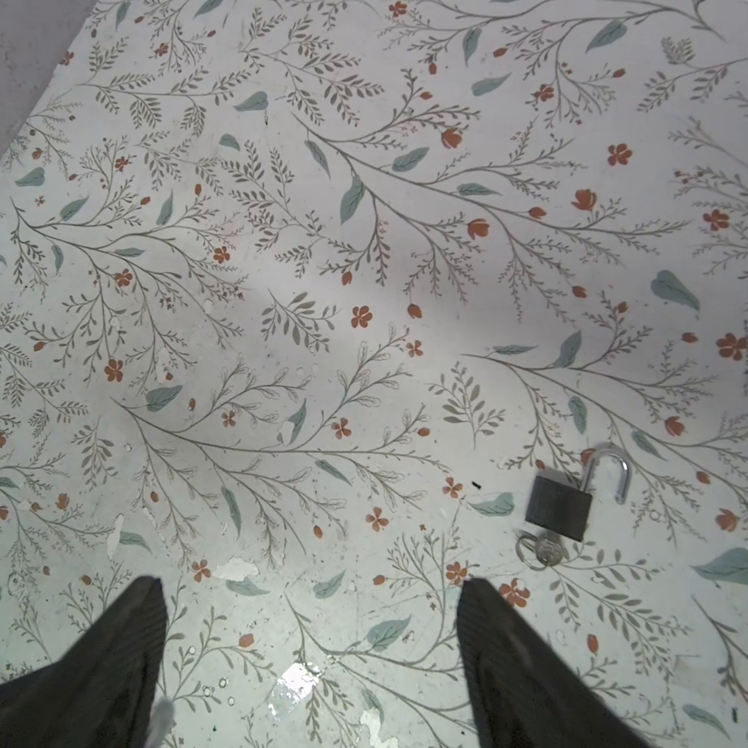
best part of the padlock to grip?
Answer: by the sides of its dark body
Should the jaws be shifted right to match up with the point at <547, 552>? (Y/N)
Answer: Y
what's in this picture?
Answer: A gripper's dark fingers over a pale floral-patterned surface, with a dark padlock and a small metal ring and round piece beside it.
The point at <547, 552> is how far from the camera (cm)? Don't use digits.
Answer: twenty-six centimetres
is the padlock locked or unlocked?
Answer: unlocked, shackle open
